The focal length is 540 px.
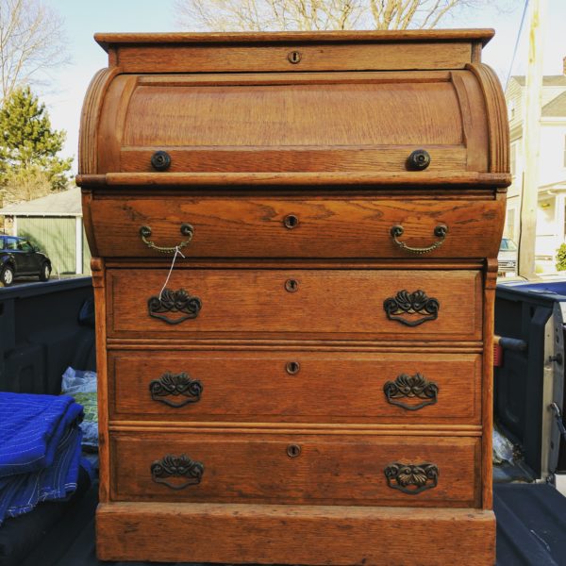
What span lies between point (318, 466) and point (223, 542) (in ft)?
1.41

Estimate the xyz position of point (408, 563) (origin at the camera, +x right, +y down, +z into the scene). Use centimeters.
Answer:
(44, 99, 190)

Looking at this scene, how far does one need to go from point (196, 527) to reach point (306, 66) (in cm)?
176

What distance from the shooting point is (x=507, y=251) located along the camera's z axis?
18641mm

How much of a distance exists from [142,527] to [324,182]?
1.37 m

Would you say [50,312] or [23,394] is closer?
[23,394]

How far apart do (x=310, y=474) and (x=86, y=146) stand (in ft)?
4.53

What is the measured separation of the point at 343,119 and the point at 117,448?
56.4 inches

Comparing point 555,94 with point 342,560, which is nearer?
point 342,560

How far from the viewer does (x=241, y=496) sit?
6.42ft

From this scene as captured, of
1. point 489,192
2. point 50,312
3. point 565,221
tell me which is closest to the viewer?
point 489,192

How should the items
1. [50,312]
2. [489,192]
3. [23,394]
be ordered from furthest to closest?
[50,312]
[23,394]
[489,192]

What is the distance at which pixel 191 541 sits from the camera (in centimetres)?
192

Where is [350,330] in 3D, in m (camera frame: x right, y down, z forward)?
(0.24, 0.17, 1.91)

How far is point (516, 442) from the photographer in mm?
2680

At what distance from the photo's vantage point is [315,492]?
1943 mm

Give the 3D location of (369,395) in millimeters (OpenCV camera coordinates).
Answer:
(307, 401, 1920)

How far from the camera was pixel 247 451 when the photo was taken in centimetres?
195

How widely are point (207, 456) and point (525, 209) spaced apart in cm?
827

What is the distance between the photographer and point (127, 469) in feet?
6.46

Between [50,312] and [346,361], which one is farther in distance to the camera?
[50,312]

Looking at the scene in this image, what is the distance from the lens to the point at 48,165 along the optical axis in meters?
35.7

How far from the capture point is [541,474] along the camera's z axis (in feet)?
7.89
